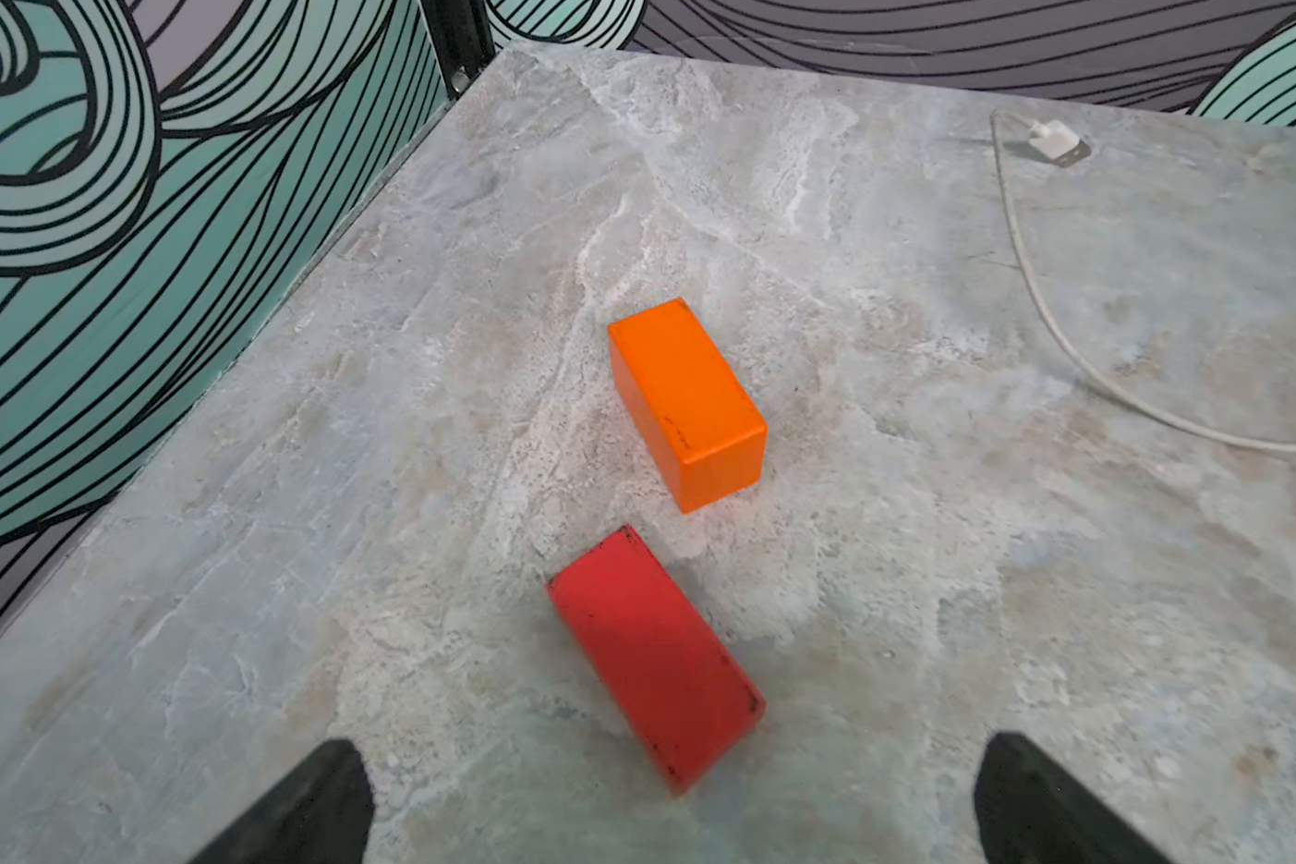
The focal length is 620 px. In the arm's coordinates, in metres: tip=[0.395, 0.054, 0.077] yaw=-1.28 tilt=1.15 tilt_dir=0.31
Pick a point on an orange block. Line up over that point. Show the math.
Orange block: pixel (695, 416)
Spot straight below the gripper: (680, 834)
Offset right in the image ≈ 0.006 m
Offset up in the image ≈ 0.096 m
Image right, in the arm's axes = (cos(yaw), sin(yaw)) = (cos(-1.28), sin(-1.28)) = (0.287, -0.958)
Image up, in the arm's axes = (-sin(yaw), cos(yaw)) = (0.958, 0.287)
Move = offset right · image right + offset up · image up = 0.006 · (0.287, -0.958) + 0.096 · (0.958, 0.287) = (0.094, 0.022) m
New position = tip + move = (0.395, 0.054) + (0.094, 0.022) = (0.489, 0.076) m
Distance to move = √(0.094² + 0.022²) = 0.097 m
Lined up to begin with (within 0.02 m)? 0.097 ≥ 0.02, so no
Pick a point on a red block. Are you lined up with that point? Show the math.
Red block: pixel (683, 689)
Spot straight below the gripper: (680, 834)
Offset right in the image ≈ 0.001 m
Offset up in the image ≈ 0.028 m
Image right, in the arm's axes = (cos(yaw), sin(yaw)) = (cos(-1.28), sin(-1.28)) = (0.287, -0.958)
Image up, in the arm's axes = (-sin(yaw), cos(yaw)) = (0.958, 0.287)
Move = offset right · image right + offset up · image up = 0.001 · (0.287, -0.958) + 0.028 · (0.958, 0.287) = (0.027, 0.007) m
New position = tip + move = (0.395, 0.054) + (0.027, 0.007) = (0.422, 0.061) m
Distance to move = √(0.027² + 0.007²) = 0.028 m
Lined up (within 0.02 m)? 0.028 ≥ 0.02, so no
